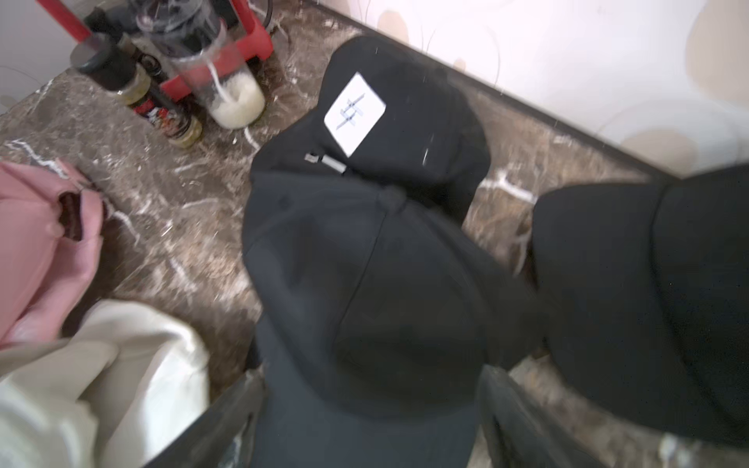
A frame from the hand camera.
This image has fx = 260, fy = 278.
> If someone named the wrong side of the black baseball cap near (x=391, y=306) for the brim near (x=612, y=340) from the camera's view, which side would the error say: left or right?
Left
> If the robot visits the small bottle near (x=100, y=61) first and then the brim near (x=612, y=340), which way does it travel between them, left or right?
Right
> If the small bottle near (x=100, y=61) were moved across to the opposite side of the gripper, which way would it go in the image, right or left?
Right
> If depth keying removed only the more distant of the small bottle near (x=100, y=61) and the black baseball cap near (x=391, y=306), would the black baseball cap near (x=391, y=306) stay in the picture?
Yes
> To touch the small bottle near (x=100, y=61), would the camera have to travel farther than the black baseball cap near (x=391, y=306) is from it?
Yes
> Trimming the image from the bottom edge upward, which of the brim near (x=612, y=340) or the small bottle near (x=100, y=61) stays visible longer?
The small bottle
